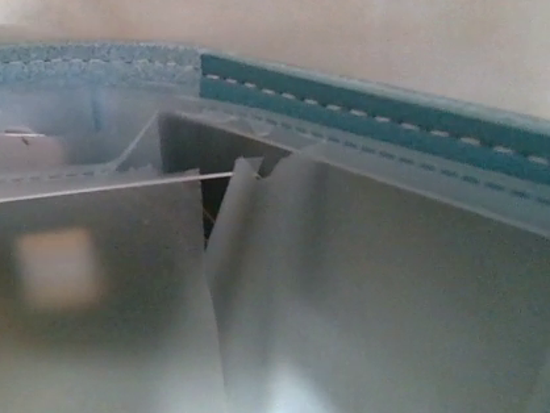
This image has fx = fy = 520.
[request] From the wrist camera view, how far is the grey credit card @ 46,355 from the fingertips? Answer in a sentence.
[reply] The straight-line distance between the gripper tips and the grey credit card @ 46,355 is 0.029m.
